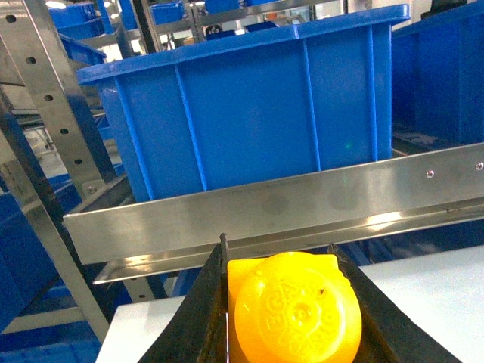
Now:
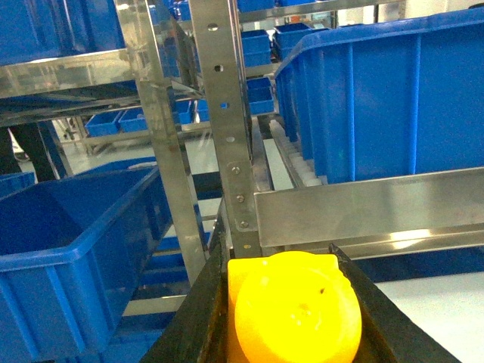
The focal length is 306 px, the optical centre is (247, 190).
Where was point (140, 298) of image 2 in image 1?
[30, 313]
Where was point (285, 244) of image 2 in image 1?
[111, 264]
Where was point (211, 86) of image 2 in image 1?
[46, 114]
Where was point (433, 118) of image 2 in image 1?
[220, 140]
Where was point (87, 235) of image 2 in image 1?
out of view
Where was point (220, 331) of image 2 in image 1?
on the gripper
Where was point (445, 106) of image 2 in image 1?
[228, 129]
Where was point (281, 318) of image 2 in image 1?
moved
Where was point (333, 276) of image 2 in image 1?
on the gripper
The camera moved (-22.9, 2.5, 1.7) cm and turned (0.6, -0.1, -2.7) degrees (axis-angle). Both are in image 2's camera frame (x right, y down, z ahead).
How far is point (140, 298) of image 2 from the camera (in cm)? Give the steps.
In image 1: (30, 313)
Lens distortion: small
Without the rotation = (30, 313) rotated by (-0.6, 0.1, 2.7) degrees = (24, 306)
Disparity in x = 24 − 140 = -116 px
Pixels from centre = 24 − 247 = -223 px
Depth = (focal length × move right − pixels from centre × move ahead) / disparity = (306 × (-22.9) − (-223) × 1.7) / (-116) = (-7007.4 − (-379.1)) / (-116) = -6628.3 / (-116) = 57.1 cm
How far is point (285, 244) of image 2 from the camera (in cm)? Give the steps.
In image 1: (111, 264)
Lens distortion: small
Without the rotation = (111, 264) rotated by (-0.6, 0.1, 2.7) degrees = (108, 261)
Disparity in x = 108 − 285 = -177 px
Pixels from centre = 108 − 247 = -139 px
Depth = (focal length × move right − pixels from centre × move ahead) / disparity = (306 × (-22.9) − (-139) × 1.7) / (-177) = (-7007.4 − (-236.3)) / (-177) = -6771.1 / (-177) = 38.3 cm
